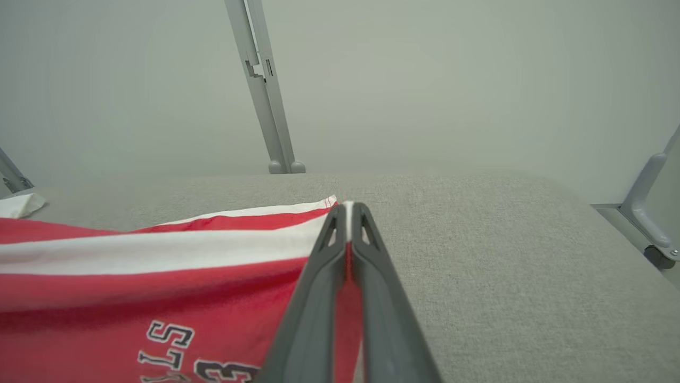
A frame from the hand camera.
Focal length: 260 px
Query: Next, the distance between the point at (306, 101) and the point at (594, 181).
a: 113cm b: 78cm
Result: b
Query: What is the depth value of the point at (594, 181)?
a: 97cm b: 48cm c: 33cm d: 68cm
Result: d
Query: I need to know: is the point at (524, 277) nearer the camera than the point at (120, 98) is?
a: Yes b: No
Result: a
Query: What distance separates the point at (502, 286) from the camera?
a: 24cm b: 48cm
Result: a
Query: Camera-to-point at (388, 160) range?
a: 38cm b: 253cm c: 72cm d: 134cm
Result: c
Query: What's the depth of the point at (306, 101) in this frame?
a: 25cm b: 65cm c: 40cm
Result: b
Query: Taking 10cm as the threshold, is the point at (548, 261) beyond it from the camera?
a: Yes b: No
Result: a
